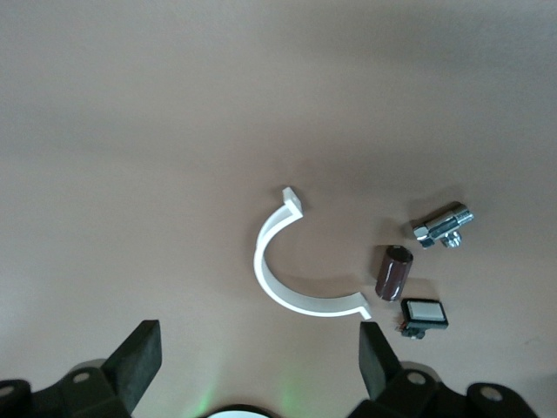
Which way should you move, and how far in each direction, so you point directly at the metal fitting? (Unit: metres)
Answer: 0.175 right, then 0.033 up
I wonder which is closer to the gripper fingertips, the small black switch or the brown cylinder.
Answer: brown cylinder
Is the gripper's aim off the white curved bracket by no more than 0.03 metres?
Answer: no
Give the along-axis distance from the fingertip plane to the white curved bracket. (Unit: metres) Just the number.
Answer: 0.241
